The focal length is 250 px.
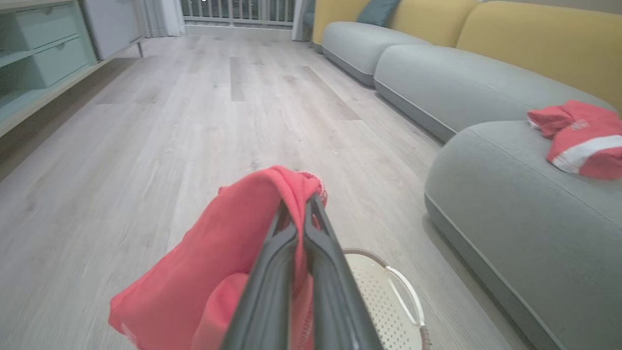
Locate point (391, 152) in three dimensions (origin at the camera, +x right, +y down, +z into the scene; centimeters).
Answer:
(38.6, -11.2, 120.3)

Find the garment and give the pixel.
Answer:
[208,267]

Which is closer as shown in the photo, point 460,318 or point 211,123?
point 460,318

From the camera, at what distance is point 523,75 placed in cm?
111.0

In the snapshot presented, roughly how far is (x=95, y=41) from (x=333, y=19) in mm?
2331

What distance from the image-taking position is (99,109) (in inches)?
51.98

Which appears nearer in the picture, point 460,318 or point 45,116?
point 460,318

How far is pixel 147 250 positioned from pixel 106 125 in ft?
2.931

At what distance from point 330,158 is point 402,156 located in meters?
0.351

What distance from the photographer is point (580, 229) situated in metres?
0.408

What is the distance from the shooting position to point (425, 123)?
4.502 ft

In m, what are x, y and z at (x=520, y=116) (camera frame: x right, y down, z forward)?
(0.765, -0.214, 0.887)

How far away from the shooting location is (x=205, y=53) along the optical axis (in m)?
2.568

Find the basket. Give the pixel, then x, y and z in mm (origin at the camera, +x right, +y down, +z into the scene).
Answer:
[386, 298], at (151, 248, 505)

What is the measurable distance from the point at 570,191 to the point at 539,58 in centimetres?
132.7

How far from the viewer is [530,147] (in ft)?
1.745

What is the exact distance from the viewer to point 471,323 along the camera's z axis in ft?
1.906

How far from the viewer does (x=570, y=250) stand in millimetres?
420

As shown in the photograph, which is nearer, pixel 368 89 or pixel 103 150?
pixel 103 150
